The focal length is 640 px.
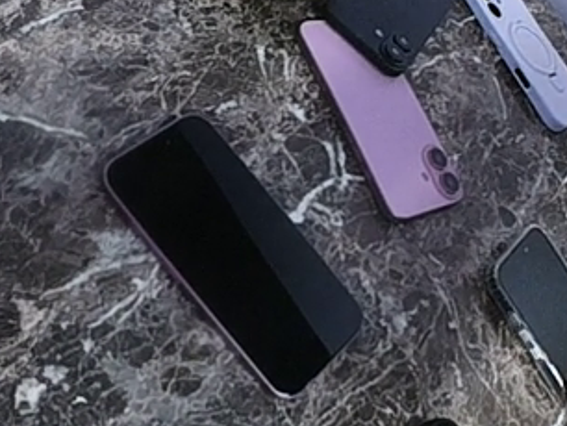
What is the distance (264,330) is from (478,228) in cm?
18.3

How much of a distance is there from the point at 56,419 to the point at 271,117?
8.20 inches

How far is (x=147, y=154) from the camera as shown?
1.023ft

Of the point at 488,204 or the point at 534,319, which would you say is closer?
the point at 534,319

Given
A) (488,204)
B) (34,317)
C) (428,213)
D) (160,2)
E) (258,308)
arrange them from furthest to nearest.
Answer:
(488,204), (428,213), (160,2), (258,308), (34,317)

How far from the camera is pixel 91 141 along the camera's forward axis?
12.29 inches

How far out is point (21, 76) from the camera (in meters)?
0.31

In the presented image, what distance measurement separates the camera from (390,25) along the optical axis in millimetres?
436

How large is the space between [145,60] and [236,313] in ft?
0.50

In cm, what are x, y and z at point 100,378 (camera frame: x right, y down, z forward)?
(-8.0, 7.4, 26.7)

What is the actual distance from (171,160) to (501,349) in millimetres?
233

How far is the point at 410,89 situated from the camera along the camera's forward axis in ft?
1.40

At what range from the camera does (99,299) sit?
0.923ft

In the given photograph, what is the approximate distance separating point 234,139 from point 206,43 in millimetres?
66

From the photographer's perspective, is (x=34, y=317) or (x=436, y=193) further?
(x=436, y=193)

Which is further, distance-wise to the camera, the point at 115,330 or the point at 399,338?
the point at 399,338

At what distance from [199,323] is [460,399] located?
0.16 meters

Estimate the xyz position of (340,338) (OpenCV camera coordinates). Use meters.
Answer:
(0.029, 0.063, 0.321)

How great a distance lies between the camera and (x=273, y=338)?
30.5 centimetres

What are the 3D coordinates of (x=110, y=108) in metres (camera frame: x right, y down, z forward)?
(-0.091, -0.056, 0.324)

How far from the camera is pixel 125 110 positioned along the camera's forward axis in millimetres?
328

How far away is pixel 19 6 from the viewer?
32.4 centimetres

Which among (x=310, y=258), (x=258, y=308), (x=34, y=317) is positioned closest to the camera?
(x=34, y=317)
